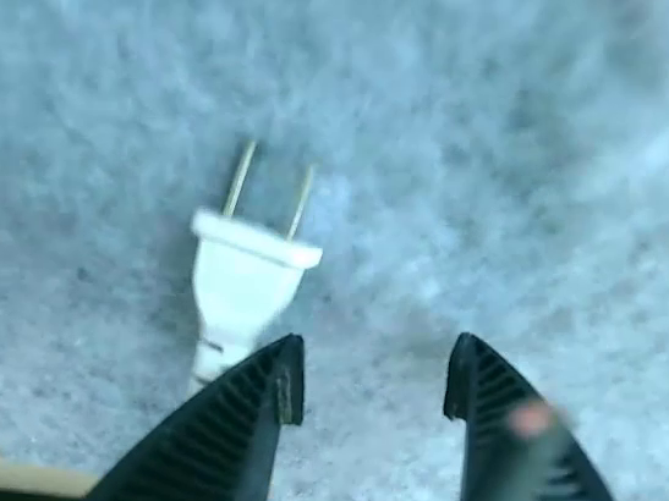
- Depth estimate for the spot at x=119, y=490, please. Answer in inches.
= 3.3
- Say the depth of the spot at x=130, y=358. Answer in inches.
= 5.1
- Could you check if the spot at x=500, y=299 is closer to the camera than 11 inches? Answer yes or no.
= yes
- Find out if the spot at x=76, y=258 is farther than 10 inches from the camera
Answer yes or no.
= no
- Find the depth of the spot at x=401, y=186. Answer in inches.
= 4.4
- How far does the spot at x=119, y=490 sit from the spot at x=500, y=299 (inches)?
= 3.3
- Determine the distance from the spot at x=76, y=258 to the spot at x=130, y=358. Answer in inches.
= 1.1
